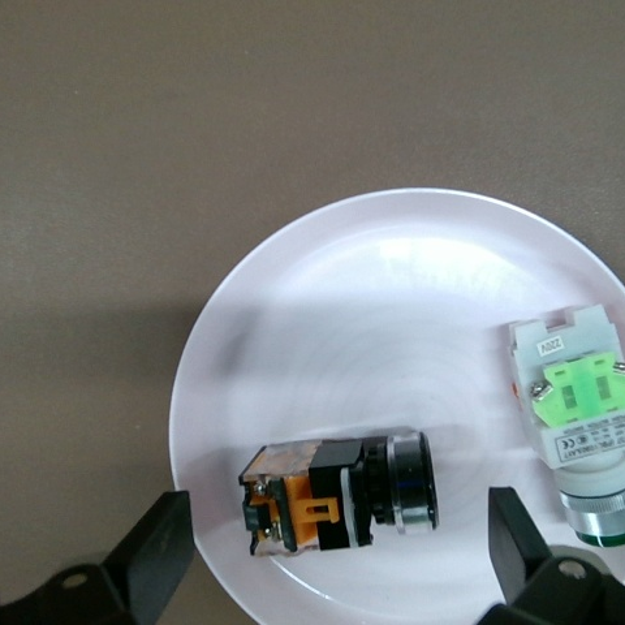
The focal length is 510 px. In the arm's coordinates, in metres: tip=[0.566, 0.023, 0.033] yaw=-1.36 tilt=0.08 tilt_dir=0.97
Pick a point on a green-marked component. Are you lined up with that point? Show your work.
Green-marked component: at (585, 387)
Where the gripper would land: (340, 493)
Offset right in the picture: about 0.082 m
Offset up in the picture: about 0.035 m
Picture right, in the arm's axes = (cos(yaw), sin(yaw)) = (cos(-1.36), sin(-1.36)) = (0.209, -0.978)
Picture up, in the arm's axes = (-sin(yaw), cos(yaw)) = (0.978, 0.209)
Move = offset right * picture right + offset up * picture up = 0.082 * (0.209, -0.978) + 0.035 * (0.978, 0.209) = (0.051, -0.073) m
Goal = tip + move = (0.566, 0.023) + (0.051, -0.073) = (0.617, -0.050) m
Distance to move = sqrt(0.051^2 + (-0.073)^2) = 0.089 m
Lined up (within 0.02 m)? 0.089 >= 0.02, so no
